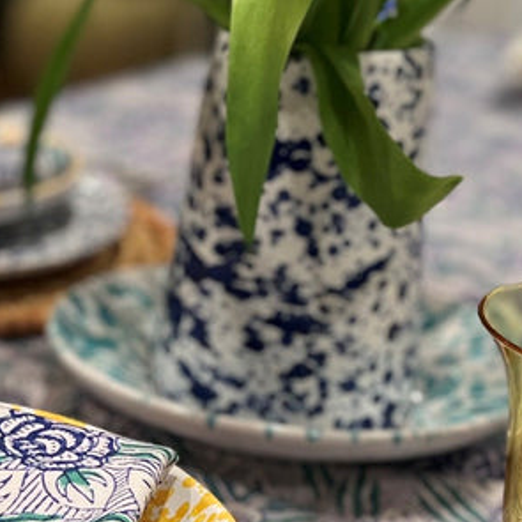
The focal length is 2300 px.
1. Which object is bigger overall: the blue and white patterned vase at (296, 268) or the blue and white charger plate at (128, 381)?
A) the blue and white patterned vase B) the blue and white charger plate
B
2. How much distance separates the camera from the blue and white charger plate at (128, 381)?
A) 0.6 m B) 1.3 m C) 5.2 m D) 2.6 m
B
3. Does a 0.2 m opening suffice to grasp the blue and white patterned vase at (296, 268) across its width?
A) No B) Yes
B
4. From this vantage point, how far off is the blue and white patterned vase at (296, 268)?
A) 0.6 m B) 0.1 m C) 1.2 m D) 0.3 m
C
